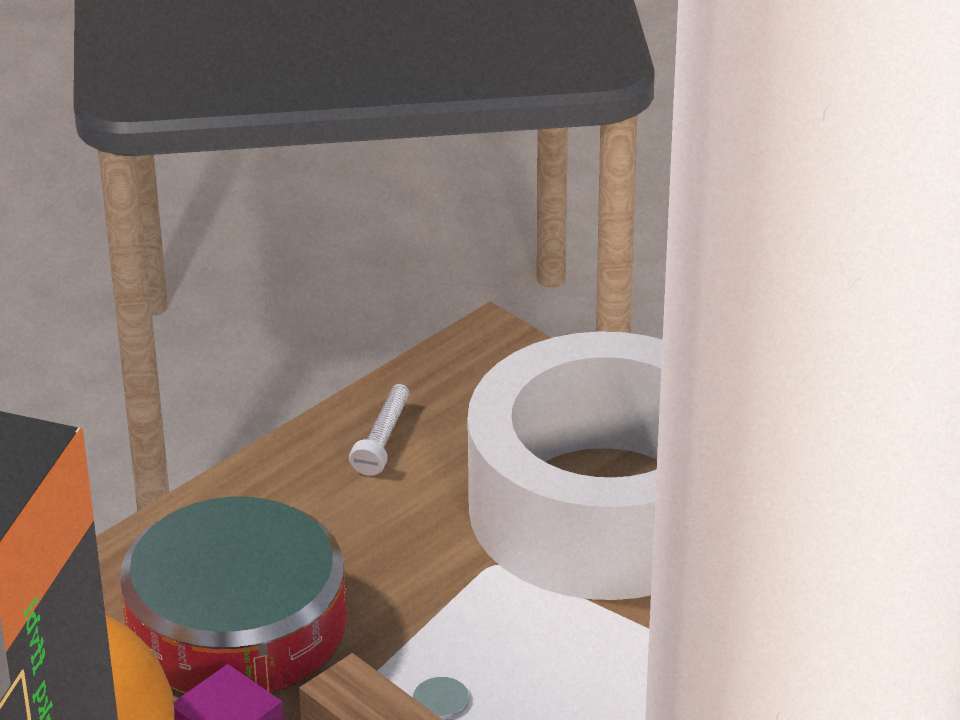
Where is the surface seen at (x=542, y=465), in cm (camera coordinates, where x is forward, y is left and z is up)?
(109.9, -2.4, -4.1)

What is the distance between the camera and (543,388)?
115.2 centimetres

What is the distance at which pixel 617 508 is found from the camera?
1.08 m

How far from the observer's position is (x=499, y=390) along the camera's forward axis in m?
1.14

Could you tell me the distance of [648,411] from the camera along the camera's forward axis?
1.17 m

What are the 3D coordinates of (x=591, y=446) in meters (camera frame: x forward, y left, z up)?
(1.182, -0.046, -0.036)

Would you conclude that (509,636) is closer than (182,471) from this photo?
Yes

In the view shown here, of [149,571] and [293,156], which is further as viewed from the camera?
[293,156]

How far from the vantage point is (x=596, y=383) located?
1.16 m

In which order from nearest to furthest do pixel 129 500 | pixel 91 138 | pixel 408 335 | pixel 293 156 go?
pixel 91 138, pixel 129 500, pixel 408 335, pixel 293 156

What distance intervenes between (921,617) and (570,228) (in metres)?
2.20

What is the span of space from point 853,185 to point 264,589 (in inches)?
22.27

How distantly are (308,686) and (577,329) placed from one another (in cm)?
162.1

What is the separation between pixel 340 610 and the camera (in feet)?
3.53

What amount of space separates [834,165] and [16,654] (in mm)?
291

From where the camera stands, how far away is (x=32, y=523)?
72.0 cm

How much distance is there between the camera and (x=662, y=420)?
59.6 centimetres

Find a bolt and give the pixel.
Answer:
[372,448]
